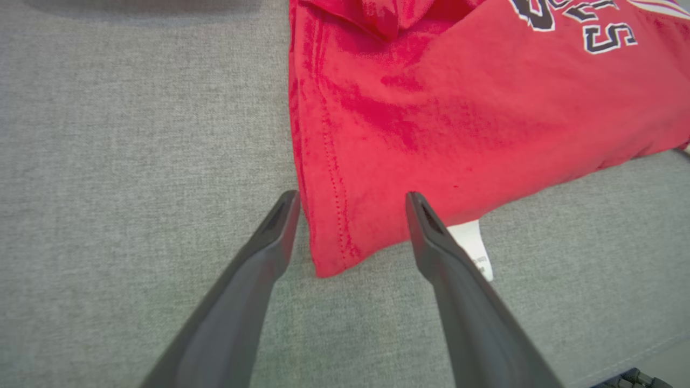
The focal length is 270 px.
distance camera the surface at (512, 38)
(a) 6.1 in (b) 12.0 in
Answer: (a) 6.1 in
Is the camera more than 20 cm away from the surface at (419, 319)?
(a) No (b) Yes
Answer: (a) No
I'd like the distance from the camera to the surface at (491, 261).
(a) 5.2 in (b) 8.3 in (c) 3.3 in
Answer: (a) 5.2 in
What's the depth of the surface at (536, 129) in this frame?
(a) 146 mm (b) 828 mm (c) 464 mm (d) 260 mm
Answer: (a) 146 mm
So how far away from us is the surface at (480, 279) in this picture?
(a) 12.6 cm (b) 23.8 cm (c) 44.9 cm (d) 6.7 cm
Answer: (d) 6.7 cm
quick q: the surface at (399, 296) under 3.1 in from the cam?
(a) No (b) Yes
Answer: (a) No
